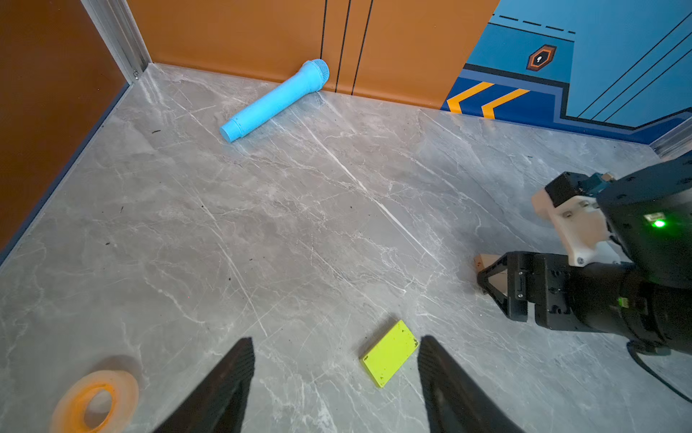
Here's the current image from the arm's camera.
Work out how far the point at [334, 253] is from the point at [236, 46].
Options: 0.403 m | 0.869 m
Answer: 0.403 m
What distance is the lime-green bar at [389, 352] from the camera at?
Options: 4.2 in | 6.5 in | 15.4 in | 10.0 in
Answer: 10.0 in
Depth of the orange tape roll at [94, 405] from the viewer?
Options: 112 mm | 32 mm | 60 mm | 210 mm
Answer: 210 mm
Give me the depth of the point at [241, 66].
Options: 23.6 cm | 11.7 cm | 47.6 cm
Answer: 47.6 cm
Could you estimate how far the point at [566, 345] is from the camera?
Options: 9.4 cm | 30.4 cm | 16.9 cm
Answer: 30.4 cm
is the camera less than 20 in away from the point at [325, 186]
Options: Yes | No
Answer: Yes
